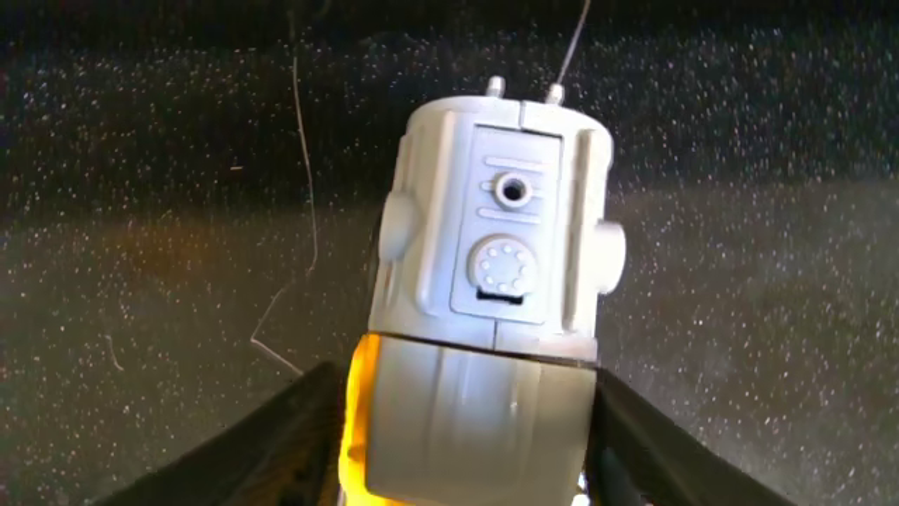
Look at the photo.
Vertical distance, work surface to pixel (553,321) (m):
0.069
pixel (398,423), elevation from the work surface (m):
0.065
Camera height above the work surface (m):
0.153
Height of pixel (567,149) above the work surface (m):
0.071
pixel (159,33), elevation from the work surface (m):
0.000
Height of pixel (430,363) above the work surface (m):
0.067
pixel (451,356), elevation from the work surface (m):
0.068
